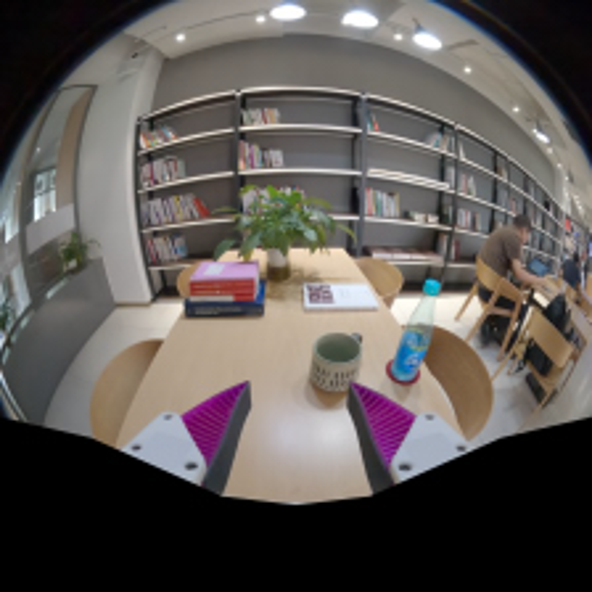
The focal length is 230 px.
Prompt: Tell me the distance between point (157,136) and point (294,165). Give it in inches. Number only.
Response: 57.2

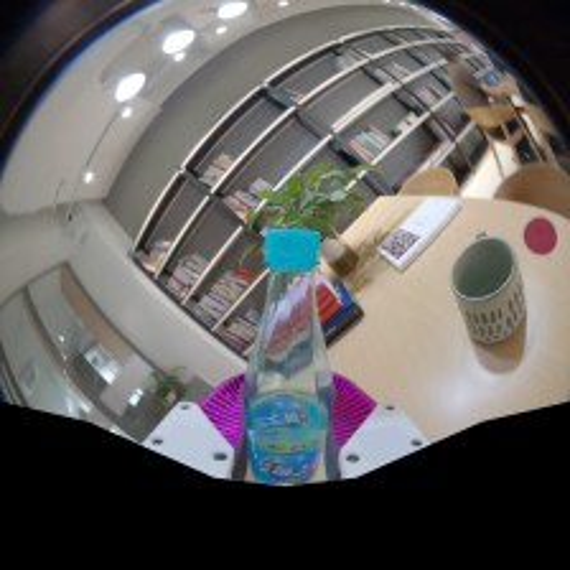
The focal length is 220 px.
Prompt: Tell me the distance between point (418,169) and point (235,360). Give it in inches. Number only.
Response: 104.5

